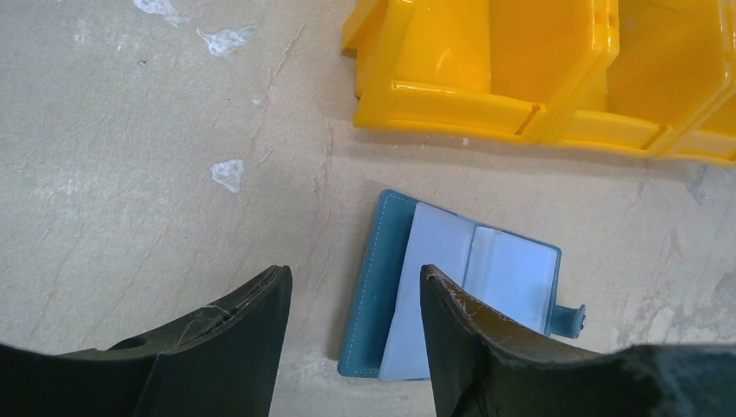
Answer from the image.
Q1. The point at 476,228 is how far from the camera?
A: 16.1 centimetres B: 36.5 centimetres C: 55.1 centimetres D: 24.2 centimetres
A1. D

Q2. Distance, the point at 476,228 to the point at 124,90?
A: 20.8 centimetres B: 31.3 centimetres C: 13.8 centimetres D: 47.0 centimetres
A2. A

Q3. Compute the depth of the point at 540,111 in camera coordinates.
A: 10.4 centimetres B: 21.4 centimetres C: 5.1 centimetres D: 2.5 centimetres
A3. B

